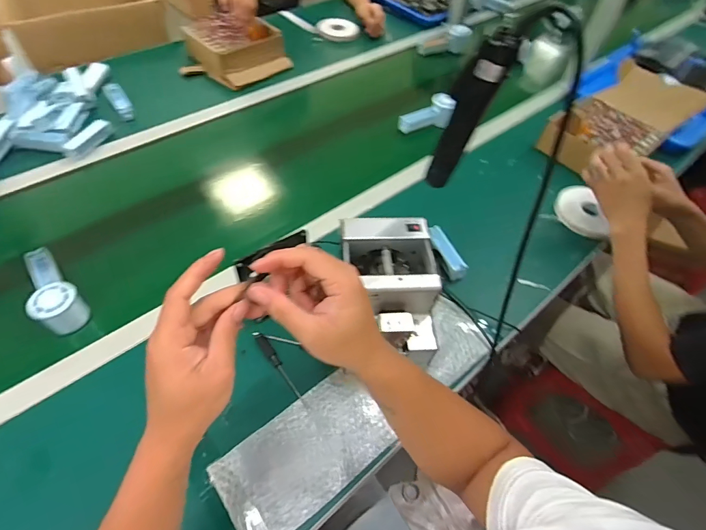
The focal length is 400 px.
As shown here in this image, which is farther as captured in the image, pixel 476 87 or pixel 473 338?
pixel 473 338

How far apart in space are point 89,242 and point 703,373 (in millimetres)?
1149

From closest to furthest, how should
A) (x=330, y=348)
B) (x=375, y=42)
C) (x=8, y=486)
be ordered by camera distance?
(x=330, y=348), (x=8, y=486), (x=375, y=42)

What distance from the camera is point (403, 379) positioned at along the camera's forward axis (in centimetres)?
37.4

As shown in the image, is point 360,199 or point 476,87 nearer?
point 476,87

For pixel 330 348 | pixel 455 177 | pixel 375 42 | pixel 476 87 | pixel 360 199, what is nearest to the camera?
pixel 330 348

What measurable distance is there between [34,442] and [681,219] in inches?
44.48

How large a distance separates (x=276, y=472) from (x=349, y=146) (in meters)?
0.860

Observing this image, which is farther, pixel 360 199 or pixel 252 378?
pixel 360 199

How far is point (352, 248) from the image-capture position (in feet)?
1.844

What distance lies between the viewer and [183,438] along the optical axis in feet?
0.980

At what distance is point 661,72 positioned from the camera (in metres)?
1.117

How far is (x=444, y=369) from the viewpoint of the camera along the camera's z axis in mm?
592

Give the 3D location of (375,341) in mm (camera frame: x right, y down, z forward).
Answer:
(20, 67, 345)

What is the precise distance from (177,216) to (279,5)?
1.066 m

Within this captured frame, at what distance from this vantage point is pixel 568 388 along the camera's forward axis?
121.1 cm

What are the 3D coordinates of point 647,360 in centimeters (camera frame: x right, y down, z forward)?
(52.1, 17.0, 70.3)

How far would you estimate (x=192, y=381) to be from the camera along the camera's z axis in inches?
11.85

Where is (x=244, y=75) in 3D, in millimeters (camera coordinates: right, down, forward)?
(-281, -488, 1026)

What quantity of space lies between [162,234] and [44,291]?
0.264 metres

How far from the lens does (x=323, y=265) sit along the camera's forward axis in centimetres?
32.2

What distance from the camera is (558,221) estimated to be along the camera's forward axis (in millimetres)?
801

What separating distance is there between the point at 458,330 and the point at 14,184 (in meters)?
0.863
